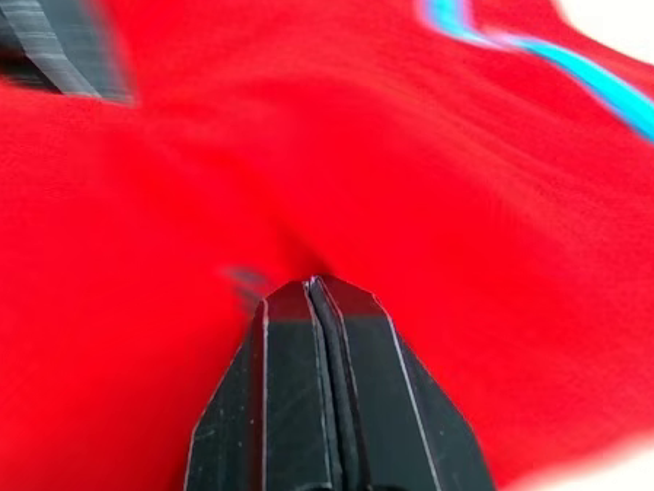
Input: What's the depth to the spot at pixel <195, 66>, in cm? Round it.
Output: 12 cm.
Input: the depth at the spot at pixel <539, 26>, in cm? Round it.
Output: 18 cm.
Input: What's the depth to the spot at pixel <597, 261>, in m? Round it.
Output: 0.11 m.
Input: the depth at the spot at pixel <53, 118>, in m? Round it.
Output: 0.10 m.
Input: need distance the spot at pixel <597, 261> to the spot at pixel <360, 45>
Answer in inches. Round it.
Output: 3 in.
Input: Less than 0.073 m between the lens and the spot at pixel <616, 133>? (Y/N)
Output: N.
